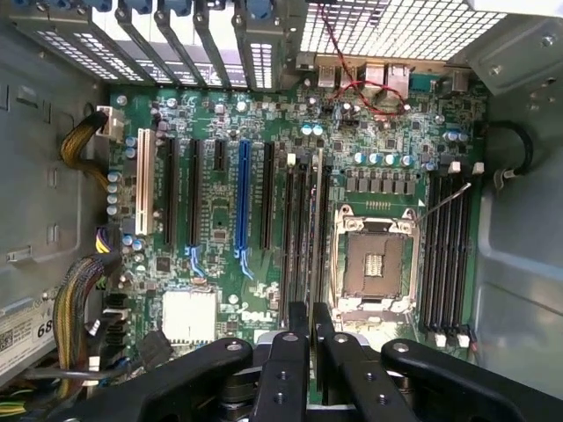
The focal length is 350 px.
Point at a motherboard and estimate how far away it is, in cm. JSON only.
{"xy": [386, 132], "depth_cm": 29.6}
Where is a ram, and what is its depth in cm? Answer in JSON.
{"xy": [318, 220], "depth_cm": 29.7}
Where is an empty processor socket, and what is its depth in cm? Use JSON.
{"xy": [373, 264], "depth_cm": 30.2}
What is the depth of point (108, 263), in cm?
23.3
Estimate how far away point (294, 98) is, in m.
0.293
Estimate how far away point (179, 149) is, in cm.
29.2
